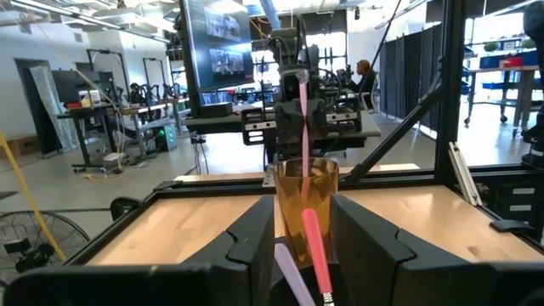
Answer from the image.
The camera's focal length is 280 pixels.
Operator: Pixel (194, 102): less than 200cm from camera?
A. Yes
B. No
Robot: A
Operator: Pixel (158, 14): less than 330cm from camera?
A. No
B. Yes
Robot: A
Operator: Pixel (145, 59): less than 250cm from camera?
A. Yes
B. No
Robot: B
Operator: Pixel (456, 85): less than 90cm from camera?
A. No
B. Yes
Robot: B
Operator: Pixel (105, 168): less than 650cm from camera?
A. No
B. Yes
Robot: B
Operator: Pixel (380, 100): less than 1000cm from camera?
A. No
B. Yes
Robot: B
